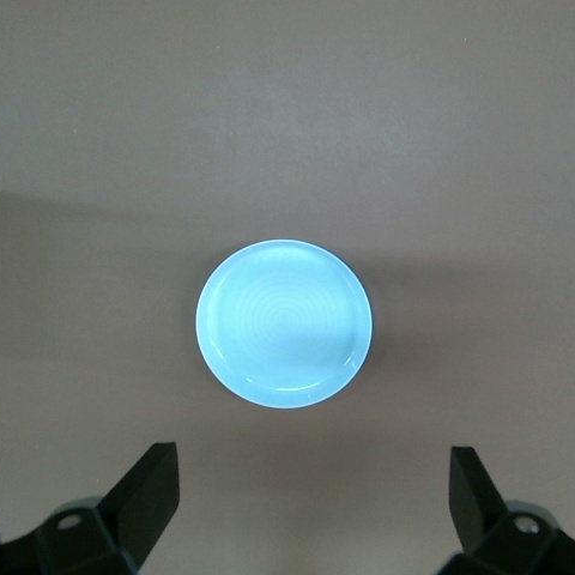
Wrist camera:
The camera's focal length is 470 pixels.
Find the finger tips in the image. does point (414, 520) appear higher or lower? Lower.
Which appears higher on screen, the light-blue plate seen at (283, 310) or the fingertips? The light-blue plate seen at (283, 310).
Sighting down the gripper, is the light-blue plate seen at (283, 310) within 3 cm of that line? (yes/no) No.
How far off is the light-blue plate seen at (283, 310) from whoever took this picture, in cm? 50.3
